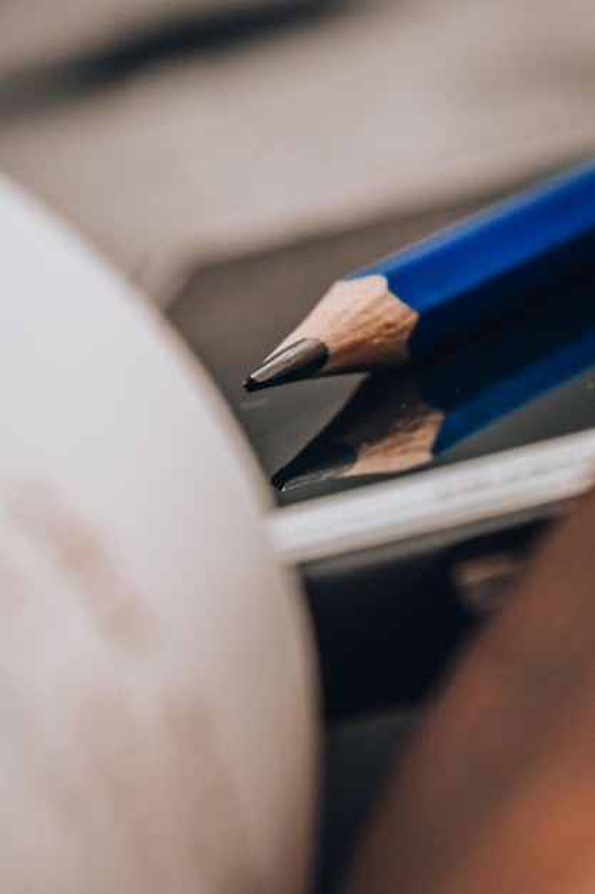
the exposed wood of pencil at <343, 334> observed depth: 10 centimeters.
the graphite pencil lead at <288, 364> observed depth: 10 centimeters.
